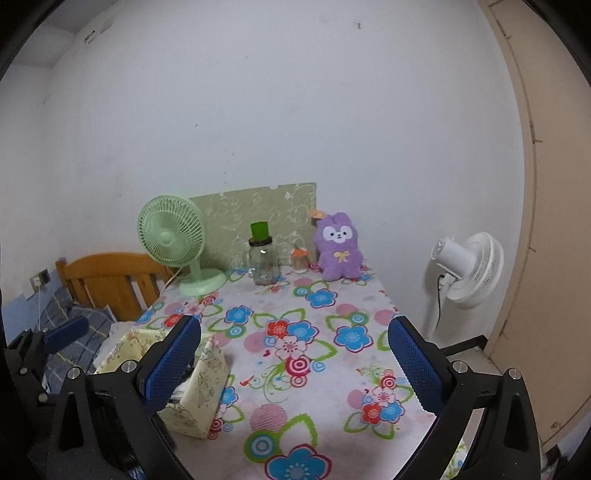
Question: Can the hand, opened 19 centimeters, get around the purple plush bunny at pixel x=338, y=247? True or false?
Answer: true

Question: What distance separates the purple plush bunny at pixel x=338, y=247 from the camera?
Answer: approx. 0.669 meters

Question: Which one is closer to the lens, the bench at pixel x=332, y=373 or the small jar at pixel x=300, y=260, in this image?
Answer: the bench

